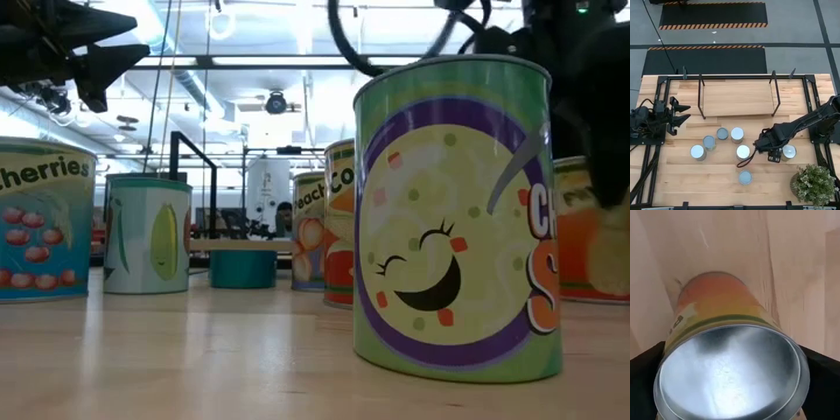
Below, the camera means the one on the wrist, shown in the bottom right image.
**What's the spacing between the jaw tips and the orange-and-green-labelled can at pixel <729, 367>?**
0.023m

